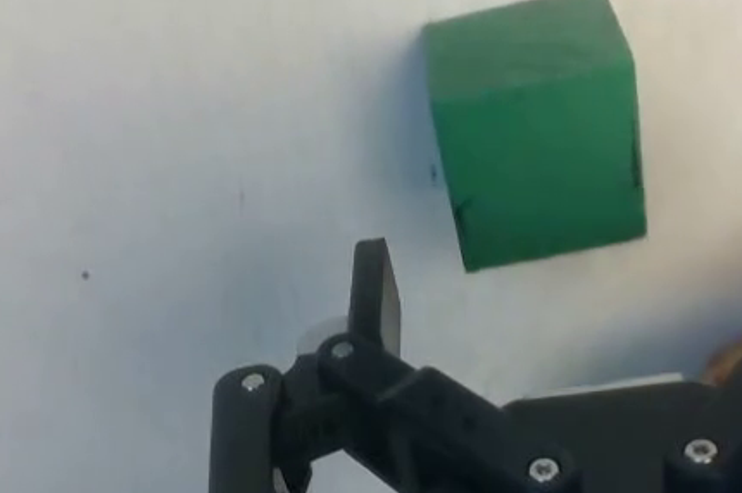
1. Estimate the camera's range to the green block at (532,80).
Approx. 24.8 centimeters.
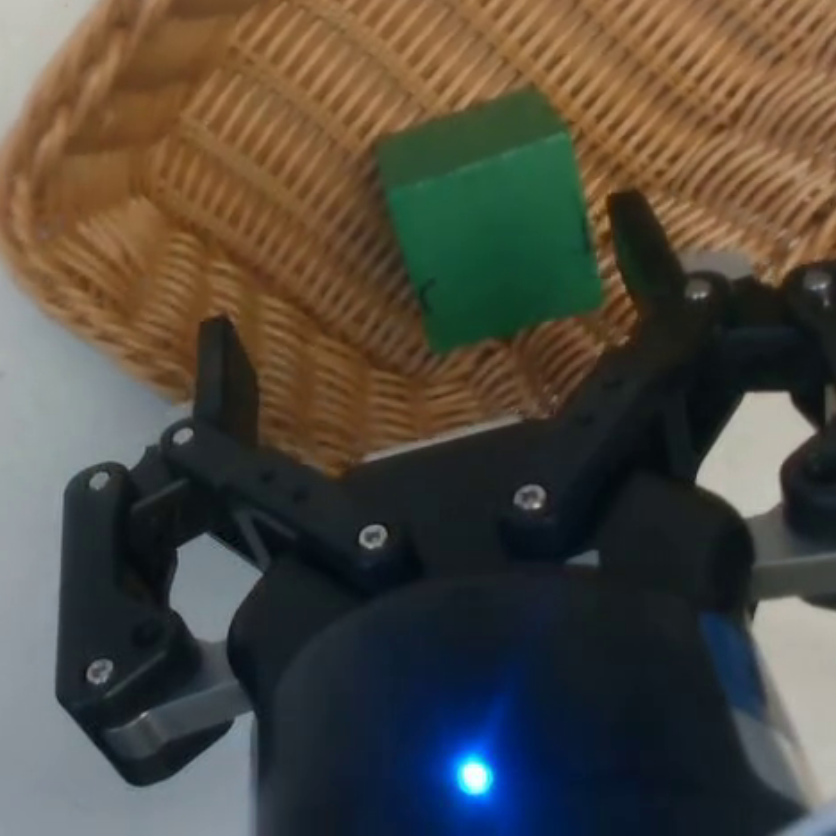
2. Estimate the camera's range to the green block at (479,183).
Approx. 27.9 centimeters.
